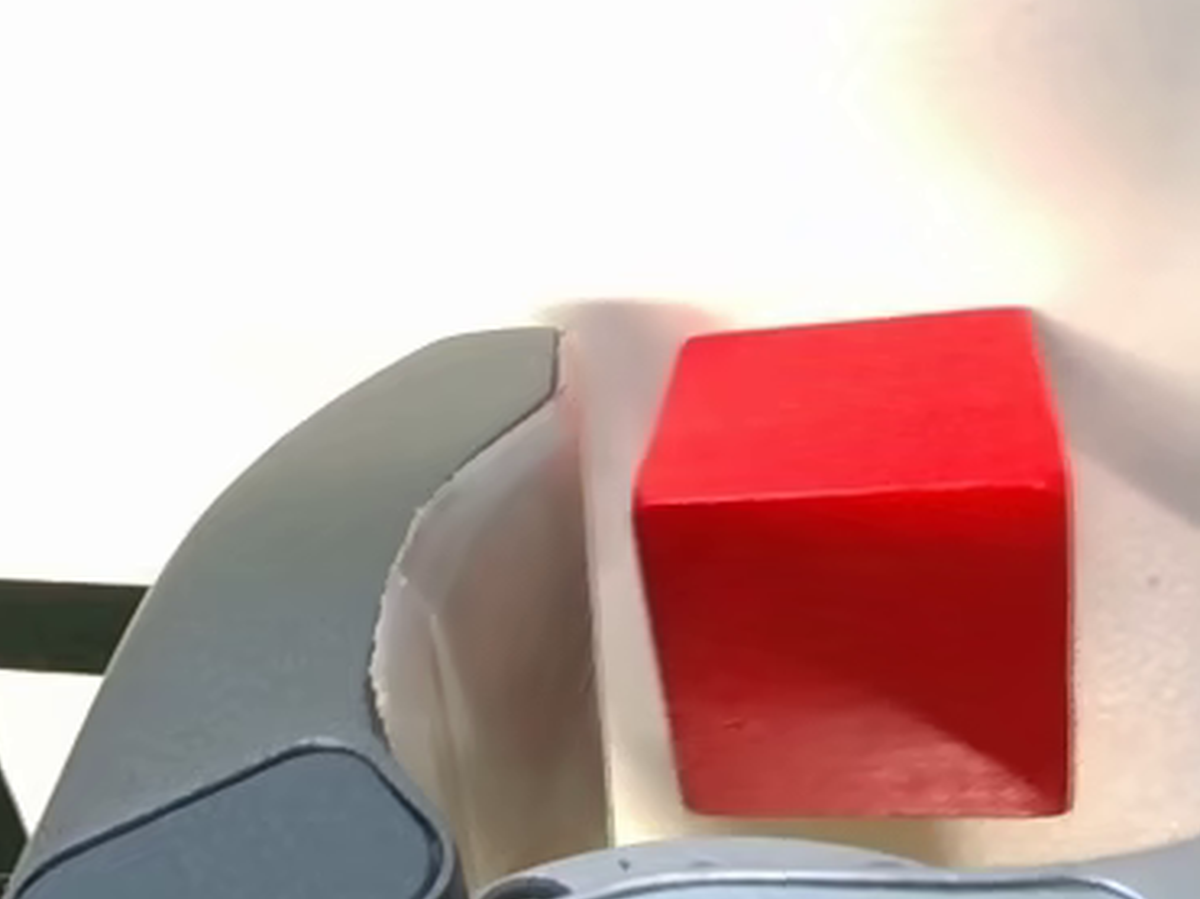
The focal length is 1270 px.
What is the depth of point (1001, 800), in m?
0.125
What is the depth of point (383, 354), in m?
0.165
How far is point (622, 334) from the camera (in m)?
0.156
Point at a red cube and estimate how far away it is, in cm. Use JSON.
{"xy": [855, 531], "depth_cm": 11.5}
